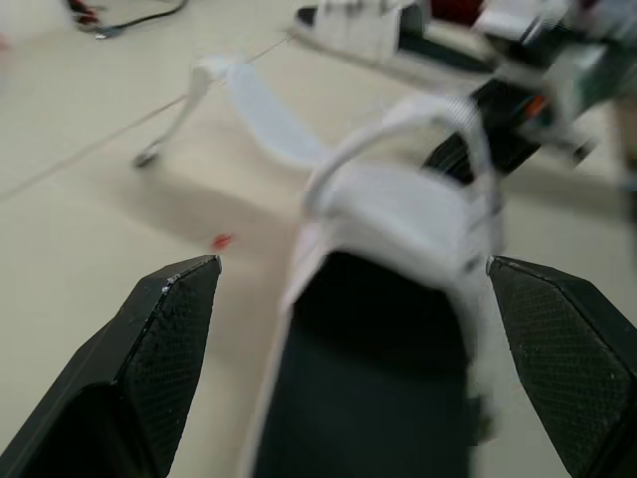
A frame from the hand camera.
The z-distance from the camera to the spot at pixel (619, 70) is 22.2 cm.
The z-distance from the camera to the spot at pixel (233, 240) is 23.2 cm.
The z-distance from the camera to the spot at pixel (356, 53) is 45.5 cm.
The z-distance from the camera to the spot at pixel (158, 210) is 24.3 cm.
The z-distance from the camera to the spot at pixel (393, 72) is 44.7 cm.
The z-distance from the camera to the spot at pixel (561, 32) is 20.6 cm.
